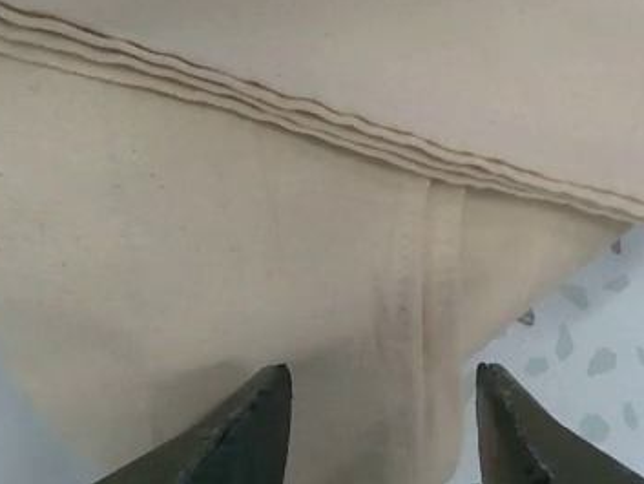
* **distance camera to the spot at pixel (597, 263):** 28.3 cm
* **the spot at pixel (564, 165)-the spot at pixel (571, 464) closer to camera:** The spot at pixel (571, 464)
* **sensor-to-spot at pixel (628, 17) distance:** 22.8 cm
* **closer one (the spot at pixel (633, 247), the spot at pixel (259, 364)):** The spot at pixel (259, 364)
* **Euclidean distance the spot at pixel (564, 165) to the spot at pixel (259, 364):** 10.6 cm
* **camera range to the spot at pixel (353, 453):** 17.1 cm
